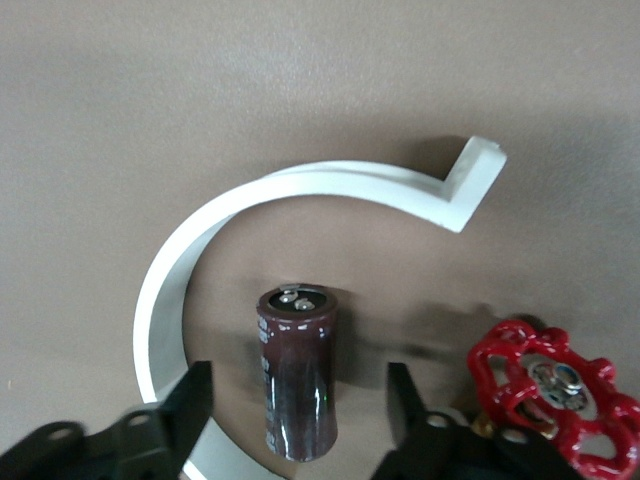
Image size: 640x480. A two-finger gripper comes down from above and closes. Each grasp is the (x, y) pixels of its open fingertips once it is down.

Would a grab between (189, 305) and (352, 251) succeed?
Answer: No

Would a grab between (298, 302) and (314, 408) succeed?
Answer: No

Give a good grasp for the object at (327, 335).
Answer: [[249, 351], [366, 363]]

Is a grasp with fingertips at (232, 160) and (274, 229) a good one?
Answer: Yes

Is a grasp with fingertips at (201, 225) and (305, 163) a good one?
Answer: No

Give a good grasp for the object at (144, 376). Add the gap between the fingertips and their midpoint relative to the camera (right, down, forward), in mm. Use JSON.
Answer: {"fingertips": [[219, 162], [268, 232]], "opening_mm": 32, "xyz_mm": [-30, -17, 146]}

